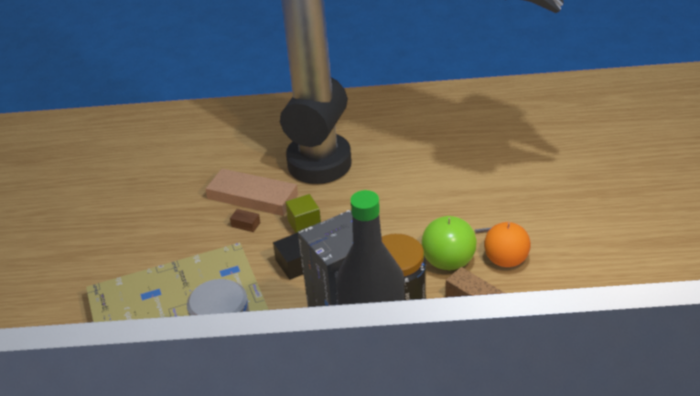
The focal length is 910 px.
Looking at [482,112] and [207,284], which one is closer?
[207,284]

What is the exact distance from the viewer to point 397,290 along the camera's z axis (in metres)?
0.999

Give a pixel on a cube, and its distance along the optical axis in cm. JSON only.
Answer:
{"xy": [302, 212], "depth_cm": 133.9}

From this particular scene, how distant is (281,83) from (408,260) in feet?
6.158

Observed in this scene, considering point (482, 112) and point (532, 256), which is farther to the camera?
point (482, 112)

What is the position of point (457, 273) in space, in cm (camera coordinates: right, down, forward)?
(14.5, 10.2, 123.0)

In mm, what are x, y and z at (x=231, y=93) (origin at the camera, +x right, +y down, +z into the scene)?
(-377, -333, 2914)

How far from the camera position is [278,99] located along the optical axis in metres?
1.648

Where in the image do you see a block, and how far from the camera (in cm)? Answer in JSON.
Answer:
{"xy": [244, 220], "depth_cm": 136.5}

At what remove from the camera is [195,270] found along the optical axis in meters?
1.291

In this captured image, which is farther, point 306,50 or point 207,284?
point 306,50

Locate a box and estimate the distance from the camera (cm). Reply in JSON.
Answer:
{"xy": [251, 191], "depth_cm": 141.1}

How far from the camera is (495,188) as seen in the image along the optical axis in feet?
4.648

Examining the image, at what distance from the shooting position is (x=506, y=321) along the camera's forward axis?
58.7cm

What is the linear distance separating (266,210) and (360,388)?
31.39 inches

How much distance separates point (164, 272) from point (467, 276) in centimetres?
42.5

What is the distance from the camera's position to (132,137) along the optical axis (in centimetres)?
158.2

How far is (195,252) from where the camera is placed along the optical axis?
1344mm

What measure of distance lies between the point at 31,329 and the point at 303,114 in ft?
2.678

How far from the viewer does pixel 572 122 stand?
1.540 m
